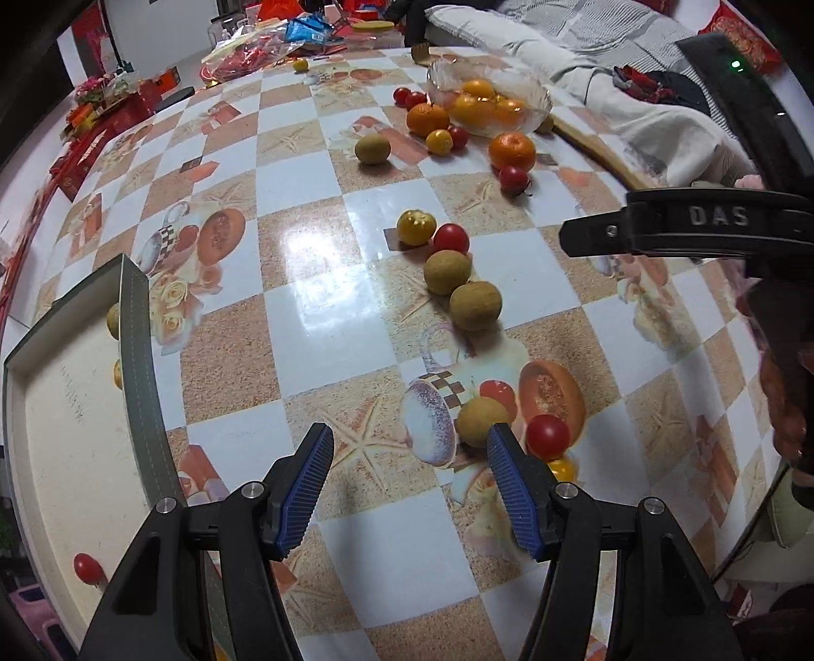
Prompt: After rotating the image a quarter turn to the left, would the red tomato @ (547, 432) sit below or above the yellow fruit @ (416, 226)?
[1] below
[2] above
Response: [2]

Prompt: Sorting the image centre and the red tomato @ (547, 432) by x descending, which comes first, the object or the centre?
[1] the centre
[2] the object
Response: [2]

